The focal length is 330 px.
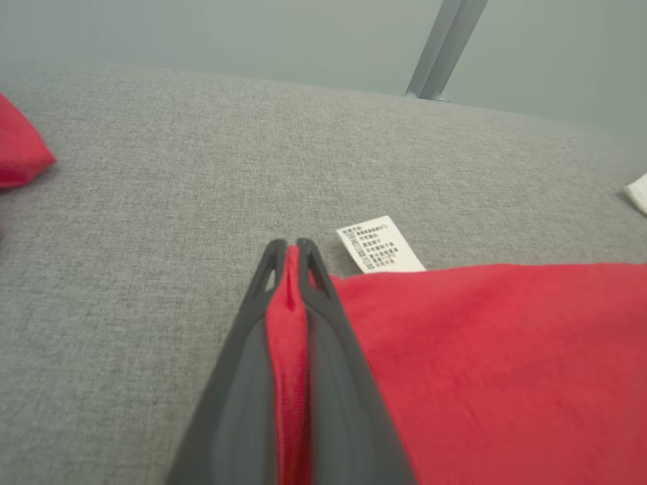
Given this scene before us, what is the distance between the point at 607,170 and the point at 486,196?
133 mm

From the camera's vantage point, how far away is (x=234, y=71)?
513 mm

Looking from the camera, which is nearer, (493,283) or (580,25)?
(493,283)

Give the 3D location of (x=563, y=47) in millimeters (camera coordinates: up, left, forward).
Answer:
(331, -406, 582)

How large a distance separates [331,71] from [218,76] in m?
0.357

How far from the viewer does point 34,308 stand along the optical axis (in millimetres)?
101

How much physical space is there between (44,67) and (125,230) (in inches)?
7.72

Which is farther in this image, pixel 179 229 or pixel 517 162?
pixel 517 162

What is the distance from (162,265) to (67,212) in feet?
0.172

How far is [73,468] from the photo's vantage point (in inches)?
3.13

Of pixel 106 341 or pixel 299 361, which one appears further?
pixel 106 341

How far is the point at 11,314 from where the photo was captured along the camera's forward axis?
0.098 meters

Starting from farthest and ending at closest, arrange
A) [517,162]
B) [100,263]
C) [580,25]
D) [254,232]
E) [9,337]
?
[580,25] → [517,162] → [254,232] → [100,263] → [9,337]

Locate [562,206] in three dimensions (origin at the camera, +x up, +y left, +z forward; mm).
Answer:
(21, -139, 207)

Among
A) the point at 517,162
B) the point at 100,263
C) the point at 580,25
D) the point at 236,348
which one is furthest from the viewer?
the point at 580,25

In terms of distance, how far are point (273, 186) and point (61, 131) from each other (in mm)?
123

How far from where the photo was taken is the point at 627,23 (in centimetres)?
56.4

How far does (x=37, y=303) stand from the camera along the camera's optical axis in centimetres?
10.2

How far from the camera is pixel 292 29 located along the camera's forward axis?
19.09 inches

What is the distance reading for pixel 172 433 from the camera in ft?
0.297

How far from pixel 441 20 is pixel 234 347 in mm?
616

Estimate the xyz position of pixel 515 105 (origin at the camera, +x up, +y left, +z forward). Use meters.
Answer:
(0.262, -0.363, 0.659)

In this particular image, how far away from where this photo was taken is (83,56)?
445mm
